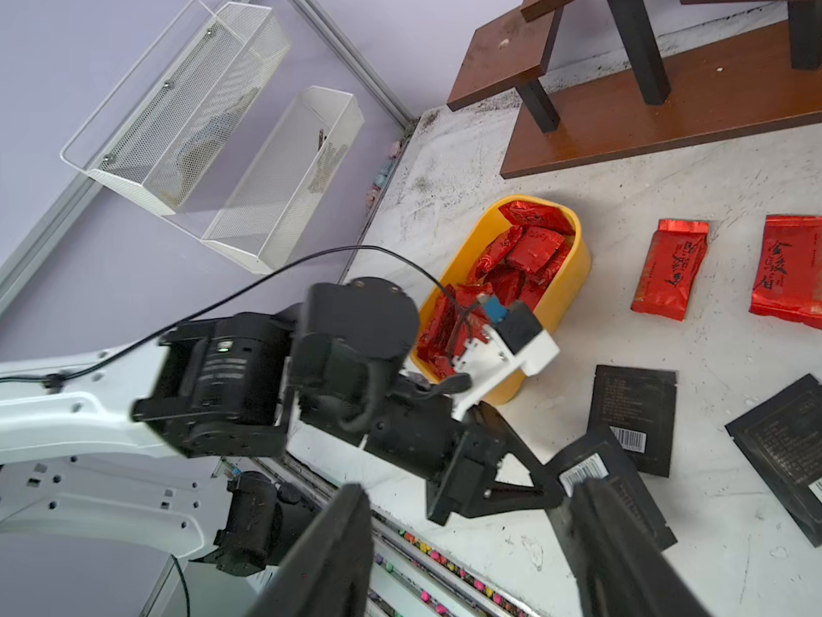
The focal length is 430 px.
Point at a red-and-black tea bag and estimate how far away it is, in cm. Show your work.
Location: (679, 238)
Edges: (657, 314), (687, 220)
Apparent span = √((687 − 657)² + (314 − 220)²) = 99 px
True span ≈ 10.5 cm
Distance from the camera = focal length × true span ÷ apparent span = 430 × 10.5 ÷ 99 = 45.6 cm
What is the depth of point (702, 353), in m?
0.403
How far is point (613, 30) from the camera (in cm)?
66.6
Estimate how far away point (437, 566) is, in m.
0.456
